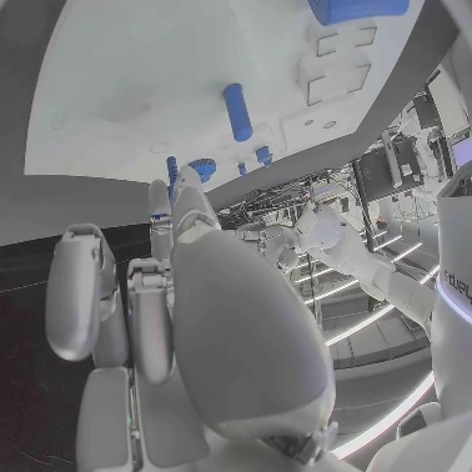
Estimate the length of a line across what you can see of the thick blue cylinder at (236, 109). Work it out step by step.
Physical size ≈ 4.2 cm
Edges: (231, 85), (244, 140)
Size in the image = √((244 − 231)² + (140 − 85)²) = 57 px
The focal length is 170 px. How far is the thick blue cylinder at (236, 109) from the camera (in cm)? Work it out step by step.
Depth = focal length × physical size ÷ size in the image = 170 × 4.2 ÷ 57 = 12.5 cm
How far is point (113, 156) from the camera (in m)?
0.169
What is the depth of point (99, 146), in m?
0.141
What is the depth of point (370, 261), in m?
0.402
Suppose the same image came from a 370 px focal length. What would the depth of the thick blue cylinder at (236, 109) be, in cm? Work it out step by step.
Depth = focal length × physical size ÷ size in the image = 370 × 4.2 ÷ 57 = 27.3 cm
